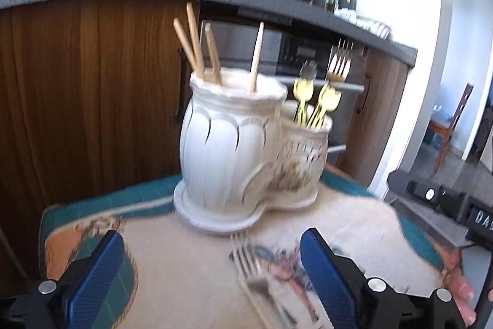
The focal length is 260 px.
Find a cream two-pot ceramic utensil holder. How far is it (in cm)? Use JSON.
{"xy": [234, 151], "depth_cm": 20.4}
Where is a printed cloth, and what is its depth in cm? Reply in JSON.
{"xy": [171, 311], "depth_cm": 18.4}
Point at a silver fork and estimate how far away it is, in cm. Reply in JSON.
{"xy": [272, 307], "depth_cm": 19.5}
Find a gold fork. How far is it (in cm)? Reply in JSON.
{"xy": [339, 65], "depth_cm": 29.0}
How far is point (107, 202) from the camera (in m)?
0.280
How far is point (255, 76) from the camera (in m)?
0.237
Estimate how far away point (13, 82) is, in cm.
33.2
